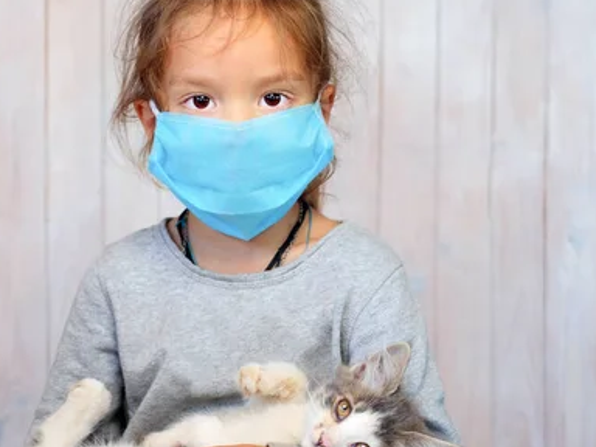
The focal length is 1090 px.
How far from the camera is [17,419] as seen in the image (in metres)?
2.61

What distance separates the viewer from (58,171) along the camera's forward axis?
2572mm

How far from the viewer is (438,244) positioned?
2616 mm

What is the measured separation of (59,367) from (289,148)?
20.4 inches

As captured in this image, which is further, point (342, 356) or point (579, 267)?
point (579, 267)

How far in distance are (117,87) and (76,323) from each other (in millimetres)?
919

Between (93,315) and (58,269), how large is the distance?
0.87 m

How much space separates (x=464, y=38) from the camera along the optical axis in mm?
2580

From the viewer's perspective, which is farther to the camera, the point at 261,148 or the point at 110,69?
the point at 110,69

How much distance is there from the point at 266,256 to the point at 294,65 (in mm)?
307

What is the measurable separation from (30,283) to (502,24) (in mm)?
1280

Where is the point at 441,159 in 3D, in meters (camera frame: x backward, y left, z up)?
(-2.60, -0.34, 0.15)

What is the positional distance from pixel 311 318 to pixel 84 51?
3.88ft

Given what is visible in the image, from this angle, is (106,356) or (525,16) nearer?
(106,356)

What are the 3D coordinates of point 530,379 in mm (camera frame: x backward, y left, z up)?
(-2636, -552, -371)

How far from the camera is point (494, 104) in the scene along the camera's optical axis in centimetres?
259

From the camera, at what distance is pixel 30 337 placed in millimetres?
2603

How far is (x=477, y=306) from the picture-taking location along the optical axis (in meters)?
2.62

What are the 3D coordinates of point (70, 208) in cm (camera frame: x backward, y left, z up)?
(-258, 54, 4)

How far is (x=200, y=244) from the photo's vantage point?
1767 mm

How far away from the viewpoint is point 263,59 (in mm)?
1596
